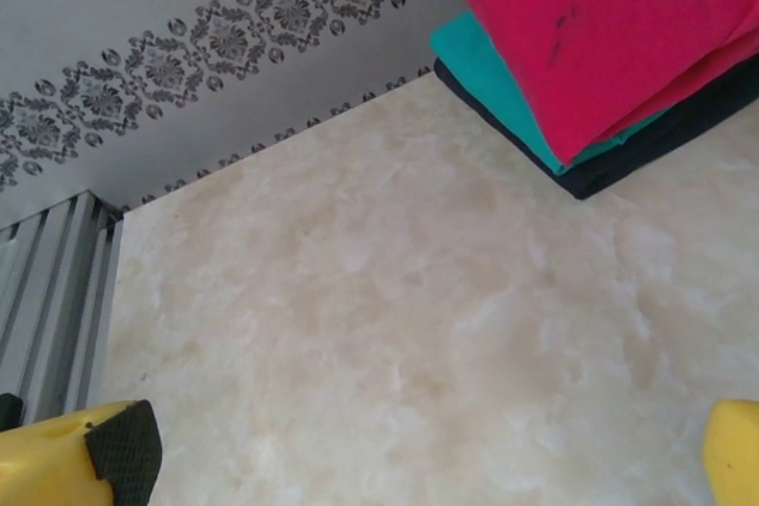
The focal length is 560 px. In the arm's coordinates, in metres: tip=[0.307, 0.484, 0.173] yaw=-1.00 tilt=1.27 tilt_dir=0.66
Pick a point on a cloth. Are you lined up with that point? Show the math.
Cloth: pixel (735, 88)
Spot straight below the gripper: below the image
Offset right in the image ≈ 0.155 m
Offset up in the image ≈ 0.250 m
Image right, in the arm's axes = (cos(yaw), sin(yaw)) = (cos(-1.00), sin(-1.00)) = (0.540, -0.841)
Image up, in the arm's axes = (-sin(yaw), cos(yaw)) = (0.841, 0.540)
Move = offset right × image right + offset up × image up = 0.155 × (0.540, -0.841) + 0.250 × (0.841, 0.540) = (0.294, 0.005) m
New position = tip + move = (0.307, 0.484) + (0.294, 0.005) = (0.601, 0.489) m
Length of the move = √(0.294² + 0.005²) = 0.294 m
Lined up (within 0.02 m)? 0.294 ≥ 0.02, so no
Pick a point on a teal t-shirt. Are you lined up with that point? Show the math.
Teal t-shirt: pixel (461, 41)
Spot straight below the gripper: below the image
Offset right in the image ≈ -0.001 m
Offset up in the image ≈ 0.325 m
Image right, in the arm's axes = (cos(yaw), sin(yaw)) = (cos(-1.00), sin(-1.00)) = (0.540, -0.841)
Image up, in the arm's axes = (-sin(yaw), cos(yaw)) = (0.841, 0.540)
Move = offset right × image right + offset up × image up = -0.001 × (0.540, -0.841) + 0.325 × (0.841, 0.540) = (0.273, 0.176) m
New position = tip + move = (0.307, 0.484) + (0.273, 0.176) = (0.580, 0.660) m
Length of the move = √(0.273² + 0.176²) = 0.325 m
Lined up (within 0.02 m)? 0.325 ≥ 0.02, so no
